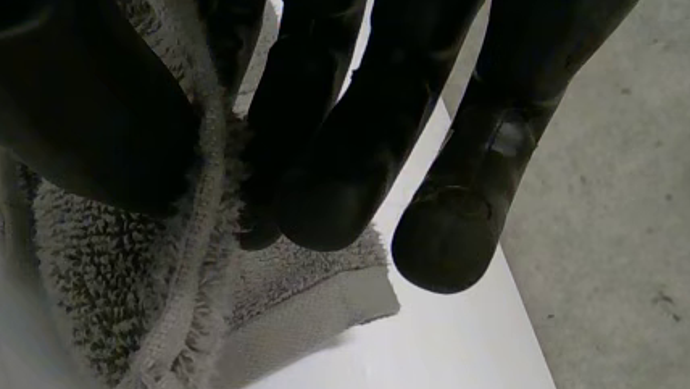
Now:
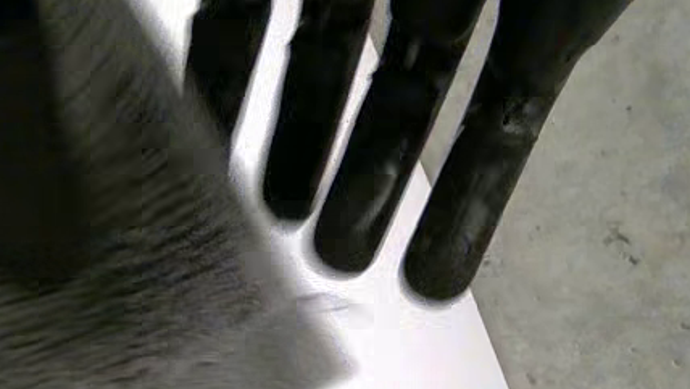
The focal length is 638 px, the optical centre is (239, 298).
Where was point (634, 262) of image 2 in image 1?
[677, 319]
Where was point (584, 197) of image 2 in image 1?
[633, 265]
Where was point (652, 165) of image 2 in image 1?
[689, 241]
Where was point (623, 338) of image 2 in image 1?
[668, 381]
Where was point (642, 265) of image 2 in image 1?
[684, 321]
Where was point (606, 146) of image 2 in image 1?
[652, 224]
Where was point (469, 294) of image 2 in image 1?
[536, 342]
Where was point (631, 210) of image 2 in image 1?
[673, 276]
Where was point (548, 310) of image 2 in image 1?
[604, 357]
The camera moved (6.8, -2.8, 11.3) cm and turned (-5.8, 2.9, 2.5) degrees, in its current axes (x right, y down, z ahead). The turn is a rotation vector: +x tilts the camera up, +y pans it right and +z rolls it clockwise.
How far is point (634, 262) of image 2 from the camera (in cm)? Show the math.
Match in image 1: (677, 319)
Lens distortion: small
Without the rotation = (677, 319) rotated by (5.8, -2.9, -2.5) degrees = (631, 237)
Parallax in y = 237 - 262 = -25 px
Pixels from centre = 237 - 298 = -61 px
Depth = (focal length * move down - pixels from centre * move ahead) / parallax = (638 * (-2.8) - (-61) * 11.3) / (-25) = (-1786.4 - (-689.3)) / (-25) = -1097.1 / (-25) = 43.9 cm
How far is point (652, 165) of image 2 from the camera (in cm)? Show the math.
Match in image 1: (689, 241)
Lens distortion: too large to triangulate
Depth: about 41.4 cm
